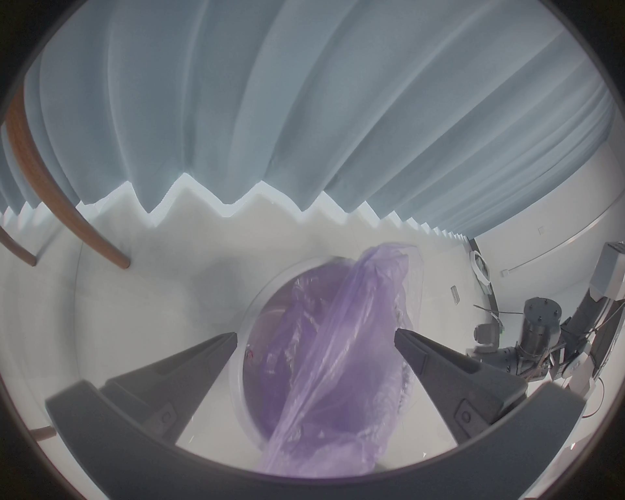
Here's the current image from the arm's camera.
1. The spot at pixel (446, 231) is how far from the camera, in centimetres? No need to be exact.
~122 cm.
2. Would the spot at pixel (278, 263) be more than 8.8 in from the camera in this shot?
Yep.
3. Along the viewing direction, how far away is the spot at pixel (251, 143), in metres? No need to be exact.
~0.27 m.
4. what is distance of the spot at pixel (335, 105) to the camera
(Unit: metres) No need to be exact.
~0.26 m.
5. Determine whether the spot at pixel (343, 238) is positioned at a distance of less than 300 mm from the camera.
Nope.
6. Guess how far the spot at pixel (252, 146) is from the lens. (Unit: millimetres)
~286 mm.
